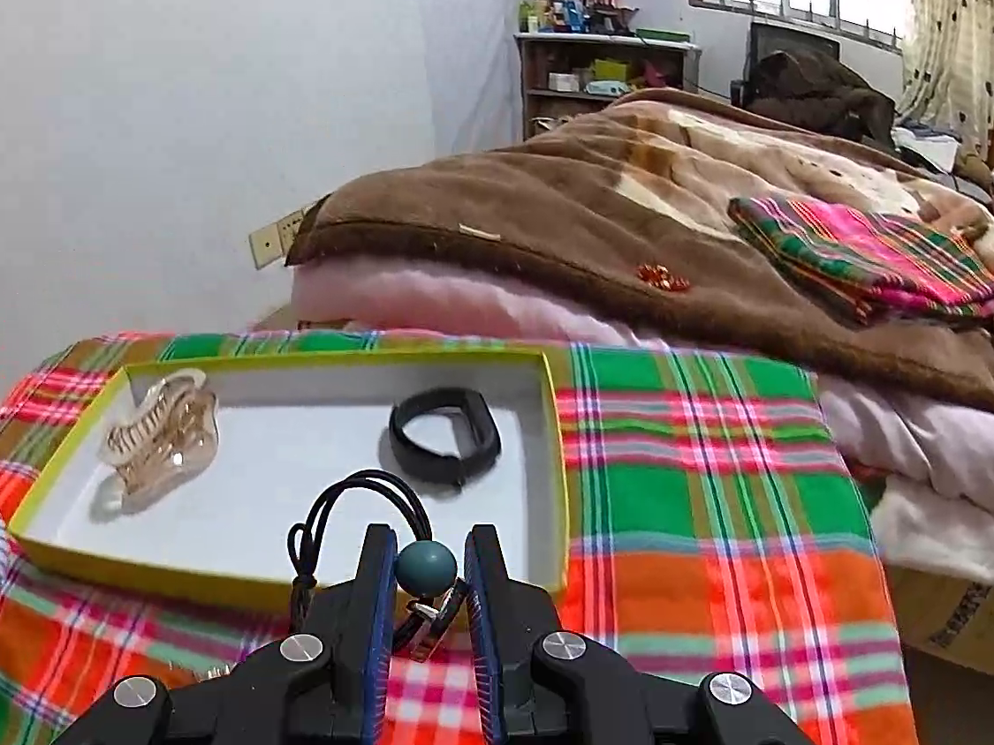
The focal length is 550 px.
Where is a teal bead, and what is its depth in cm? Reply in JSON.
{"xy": [427, 568], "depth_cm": 11.0}
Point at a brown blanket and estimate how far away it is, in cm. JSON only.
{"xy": [628, 186], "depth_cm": 60.7}
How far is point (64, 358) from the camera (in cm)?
40.9
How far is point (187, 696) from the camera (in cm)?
6.9
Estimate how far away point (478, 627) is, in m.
0.09
